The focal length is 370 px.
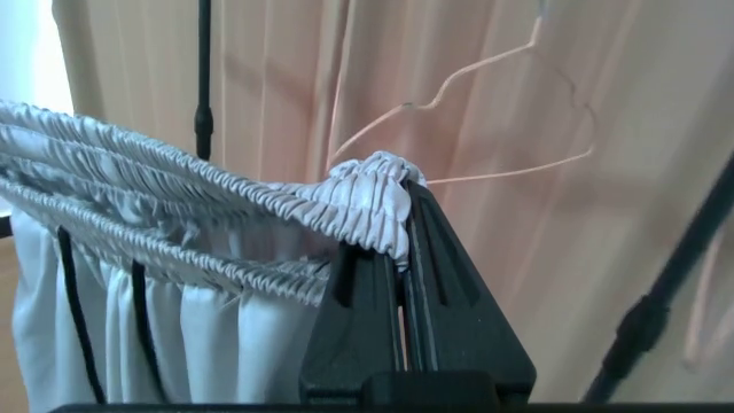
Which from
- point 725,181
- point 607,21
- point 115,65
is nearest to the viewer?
point 725,181

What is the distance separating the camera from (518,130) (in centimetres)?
65.1

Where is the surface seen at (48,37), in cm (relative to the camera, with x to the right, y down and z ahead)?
(-93.0, -49.6, 107.7)

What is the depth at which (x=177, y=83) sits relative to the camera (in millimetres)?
903

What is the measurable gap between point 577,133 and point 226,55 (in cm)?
73.4

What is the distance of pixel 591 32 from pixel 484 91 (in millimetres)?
174

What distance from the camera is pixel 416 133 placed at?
0.715 metres

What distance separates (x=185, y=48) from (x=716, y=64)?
39.03 inches

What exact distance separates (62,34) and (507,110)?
117.8 cm

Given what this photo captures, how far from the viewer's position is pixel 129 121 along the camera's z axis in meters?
1.042

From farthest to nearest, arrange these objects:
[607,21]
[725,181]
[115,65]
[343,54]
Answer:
[115,65] → [343,54] → [607,21] → [725,181]

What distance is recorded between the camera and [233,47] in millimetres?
808

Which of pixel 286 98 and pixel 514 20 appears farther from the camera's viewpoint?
pixel 286 98

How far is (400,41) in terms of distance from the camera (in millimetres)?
674

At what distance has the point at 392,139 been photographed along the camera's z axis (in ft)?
2.456

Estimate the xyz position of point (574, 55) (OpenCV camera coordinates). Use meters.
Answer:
(0.332, -0.237, 0.580)

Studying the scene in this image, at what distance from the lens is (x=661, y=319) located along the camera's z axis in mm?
342

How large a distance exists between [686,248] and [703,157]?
371mm

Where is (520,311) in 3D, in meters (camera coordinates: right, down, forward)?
(0.332, 0.226, 0.784)

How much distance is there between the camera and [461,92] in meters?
0.663

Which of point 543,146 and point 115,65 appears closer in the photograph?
point 543,146

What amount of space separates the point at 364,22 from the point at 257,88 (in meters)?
0.279

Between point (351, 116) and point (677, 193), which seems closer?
point (677, 193)
